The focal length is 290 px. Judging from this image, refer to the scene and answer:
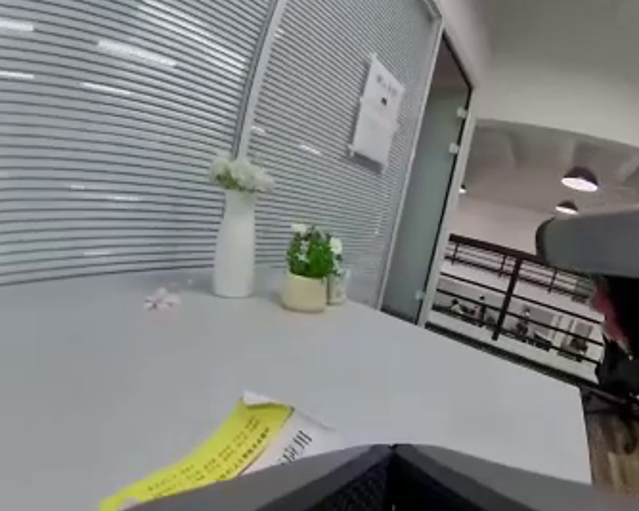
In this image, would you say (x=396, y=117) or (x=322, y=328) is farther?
(x=396, y=117)

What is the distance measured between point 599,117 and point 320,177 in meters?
2.59

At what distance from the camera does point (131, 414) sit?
0.27 metres

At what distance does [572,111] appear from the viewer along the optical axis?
1875 mm

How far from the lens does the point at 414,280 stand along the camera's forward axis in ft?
8.68

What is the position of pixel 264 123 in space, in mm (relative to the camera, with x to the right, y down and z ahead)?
(-199, -458, 1000)

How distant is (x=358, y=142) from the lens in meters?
1.36

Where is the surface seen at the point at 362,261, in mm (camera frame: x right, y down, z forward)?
(246, 31, 1666)

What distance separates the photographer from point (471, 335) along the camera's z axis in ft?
8.86

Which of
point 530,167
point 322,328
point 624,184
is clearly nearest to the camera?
point 322,328

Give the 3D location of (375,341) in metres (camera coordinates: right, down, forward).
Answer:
(0.105, 0.166, 0.531)

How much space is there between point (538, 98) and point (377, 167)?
202.3cm

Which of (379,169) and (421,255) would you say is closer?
(379,169)

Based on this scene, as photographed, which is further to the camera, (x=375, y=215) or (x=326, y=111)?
(x=375, y=215)

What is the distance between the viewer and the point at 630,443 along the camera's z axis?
0.91m

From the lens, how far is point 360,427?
0.29 meters

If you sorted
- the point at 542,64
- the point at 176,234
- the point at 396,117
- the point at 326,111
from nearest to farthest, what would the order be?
the point at 176,234 → the point at 326,111 → the point at 396,117 → the point at 542,64

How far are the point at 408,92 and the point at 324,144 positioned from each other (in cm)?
77.6

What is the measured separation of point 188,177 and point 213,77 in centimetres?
30.5

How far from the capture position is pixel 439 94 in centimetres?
248.6

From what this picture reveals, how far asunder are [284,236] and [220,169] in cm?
58.1

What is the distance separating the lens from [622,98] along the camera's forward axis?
1.55 m

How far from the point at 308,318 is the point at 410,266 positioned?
2233 millimetres
